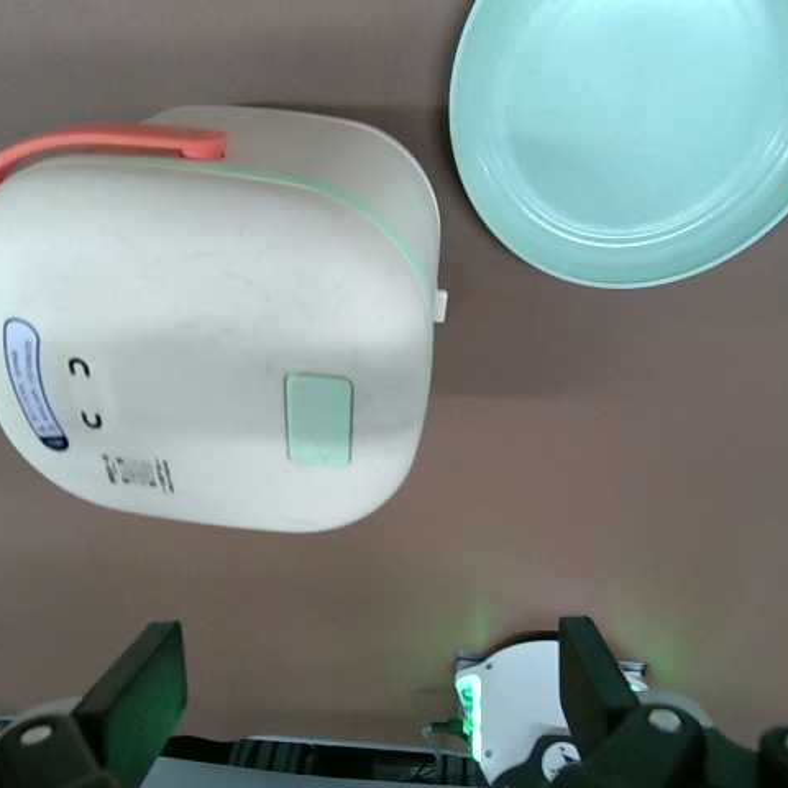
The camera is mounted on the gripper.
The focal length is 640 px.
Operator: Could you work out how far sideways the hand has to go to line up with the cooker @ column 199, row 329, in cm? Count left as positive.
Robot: 7.0
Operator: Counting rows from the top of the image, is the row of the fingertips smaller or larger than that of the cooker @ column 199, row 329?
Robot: larger
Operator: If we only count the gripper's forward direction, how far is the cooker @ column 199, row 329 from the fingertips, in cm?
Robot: 8.2
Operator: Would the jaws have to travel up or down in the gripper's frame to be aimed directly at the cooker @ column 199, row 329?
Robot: up
